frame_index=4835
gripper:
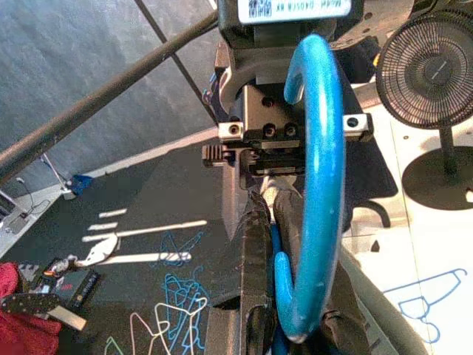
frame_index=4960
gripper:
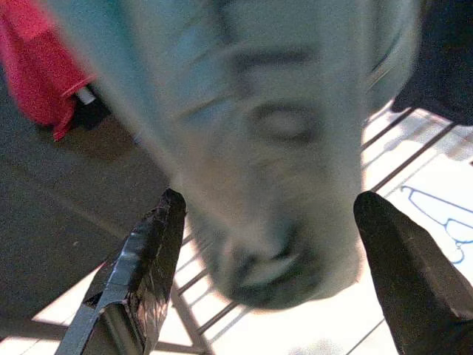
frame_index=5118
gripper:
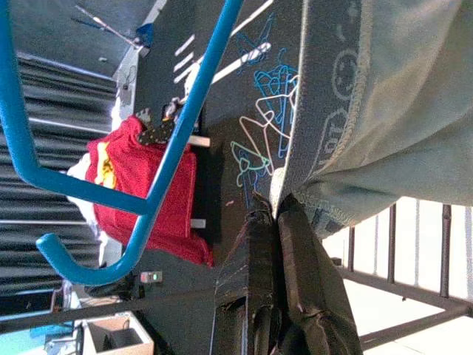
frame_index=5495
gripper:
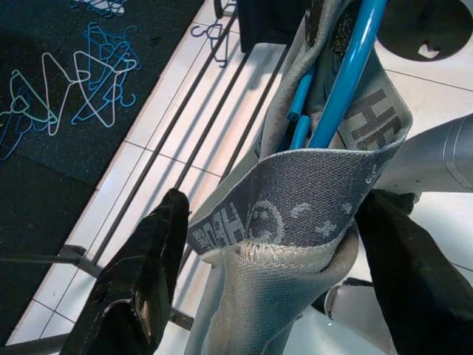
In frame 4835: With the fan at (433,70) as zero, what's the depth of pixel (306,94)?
Approx. -91.2 cm

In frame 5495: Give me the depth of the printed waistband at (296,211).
Approx. 7.1 cm

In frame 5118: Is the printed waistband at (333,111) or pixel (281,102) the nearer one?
The printed waistband at (333,111)

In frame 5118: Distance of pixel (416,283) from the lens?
Approx. 74.2 cm

